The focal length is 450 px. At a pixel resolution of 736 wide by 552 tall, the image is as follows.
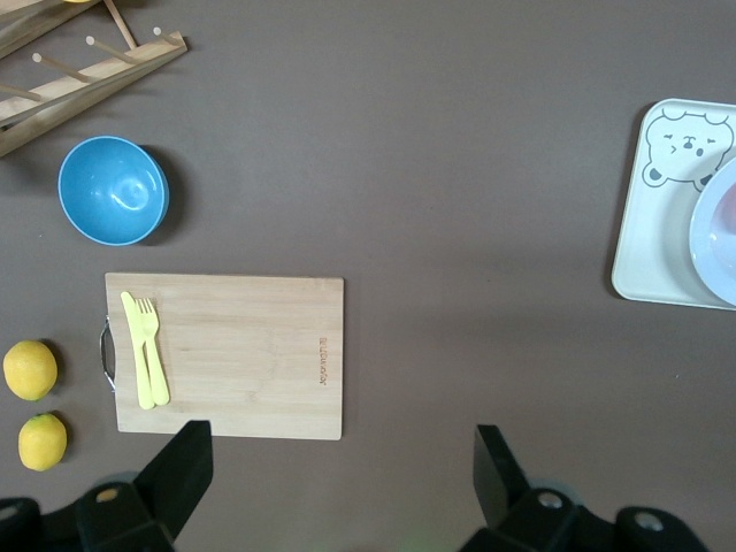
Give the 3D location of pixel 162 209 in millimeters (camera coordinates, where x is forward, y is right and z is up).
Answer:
(564, -265, 90)

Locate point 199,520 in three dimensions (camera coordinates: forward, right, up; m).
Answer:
(0.687, -0.268, -0.372)

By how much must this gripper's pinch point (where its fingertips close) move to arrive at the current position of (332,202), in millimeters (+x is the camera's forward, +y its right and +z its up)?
(438, -42, 168)

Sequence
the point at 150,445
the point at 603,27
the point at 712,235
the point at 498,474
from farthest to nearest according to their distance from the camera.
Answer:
the point at 150,445
the point at 712,235
the point at 603,27
the point at 498,474

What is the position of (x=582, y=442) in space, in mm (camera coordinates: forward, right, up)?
(657, 313, -239)

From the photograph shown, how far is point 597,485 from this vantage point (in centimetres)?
66.9

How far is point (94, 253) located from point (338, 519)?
531mm

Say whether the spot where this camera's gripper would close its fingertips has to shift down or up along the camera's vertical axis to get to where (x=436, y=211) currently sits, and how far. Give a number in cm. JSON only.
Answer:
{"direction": "up", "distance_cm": 15.7}

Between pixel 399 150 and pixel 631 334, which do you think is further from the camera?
pixel 631 334

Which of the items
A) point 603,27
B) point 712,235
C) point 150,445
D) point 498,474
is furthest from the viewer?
point 150,445

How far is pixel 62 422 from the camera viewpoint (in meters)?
0.663

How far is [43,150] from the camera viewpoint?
1.954ft

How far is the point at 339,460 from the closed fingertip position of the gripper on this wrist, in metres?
0.544

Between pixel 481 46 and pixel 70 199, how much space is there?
0.556 meters

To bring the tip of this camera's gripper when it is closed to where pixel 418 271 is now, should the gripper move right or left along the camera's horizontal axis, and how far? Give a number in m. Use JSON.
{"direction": "right", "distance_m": 0.074}

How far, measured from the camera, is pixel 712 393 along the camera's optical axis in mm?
642

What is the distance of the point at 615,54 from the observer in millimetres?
566

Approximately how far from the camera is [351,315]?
2.062 ft

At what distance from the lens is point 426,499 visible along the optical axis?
2.221 ft

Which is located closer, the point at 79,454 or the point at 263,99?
the point at 263,99

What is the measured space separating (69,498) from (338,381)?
1.531 ft

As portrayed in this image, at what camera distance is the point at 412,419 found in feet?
2.146

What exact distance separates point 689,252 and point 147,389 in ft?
2.546

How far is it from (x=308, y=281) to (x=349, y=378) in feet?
0.508

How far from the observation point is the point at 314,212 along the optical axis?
23.81 inches

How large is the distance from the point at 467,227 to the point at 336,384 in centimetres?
28.7
